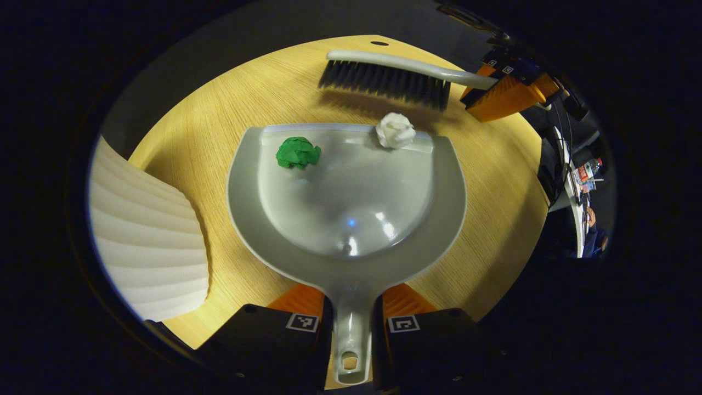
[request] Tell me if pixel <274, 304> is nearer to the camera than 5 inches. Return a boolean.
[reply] true
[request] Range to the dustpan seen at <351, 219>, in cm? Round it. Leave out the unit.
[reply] 16
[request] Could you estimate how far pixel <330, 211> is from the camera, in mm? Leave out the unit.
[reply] 163
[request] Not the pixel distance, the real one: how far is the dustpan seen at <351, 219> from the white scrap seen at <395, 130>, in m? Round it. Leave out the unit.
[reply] 0.10
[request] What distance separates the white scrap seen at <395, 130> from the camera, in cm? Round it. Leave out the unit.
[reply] 15
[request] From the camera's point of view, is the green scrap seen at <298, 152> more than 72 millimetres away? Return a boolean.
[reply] true
